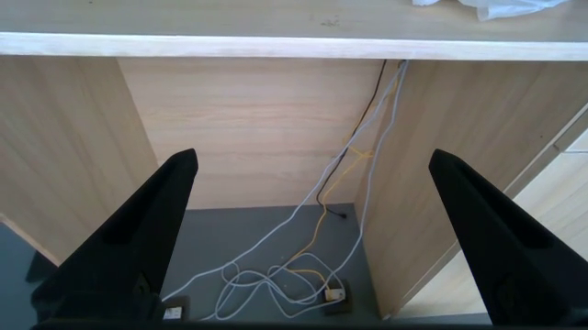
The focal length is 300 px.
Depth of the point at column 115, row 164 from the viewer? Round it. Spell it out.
seventy-six centimetres
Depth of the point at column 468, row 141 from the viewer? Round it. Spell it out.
sixty centimetres
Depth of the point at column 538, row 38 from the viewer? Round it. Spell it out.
twenty-eight centimetres
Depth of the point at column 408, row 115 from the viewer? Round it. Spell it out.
eighty-two centimetres
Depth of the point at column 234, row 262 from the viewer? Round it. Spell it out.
one hundred fourteen centimetres
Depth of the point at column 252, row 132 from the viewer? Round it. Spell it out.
ninety-nine centimetres
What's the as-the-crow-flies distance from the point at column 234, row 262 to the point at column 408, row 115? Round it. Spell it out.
seventy-eight centimetres
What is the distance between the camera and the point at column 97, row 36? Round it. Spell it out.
twenty-four centimetres
